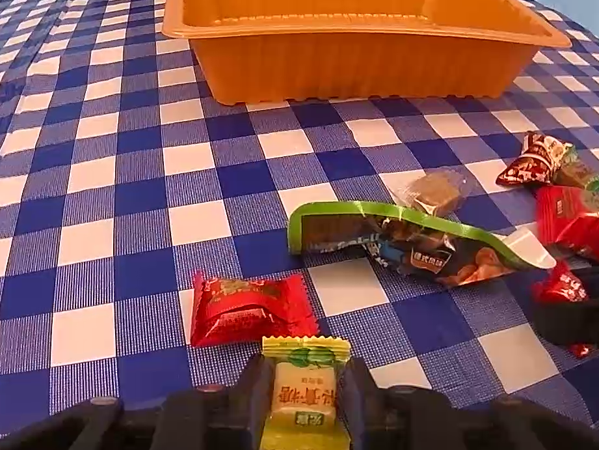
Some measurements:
Input: Looking at this photo, which side of the red packet @ 248,308 holds the green-edged torn wrapper, left or right?
Output: right
Input: Cutting a strip off one side of this photo to lose the green-edged torn wrapper but keep the yellow-wrapped candy @ 303,394, which side should I cut, left or right?
Output: right
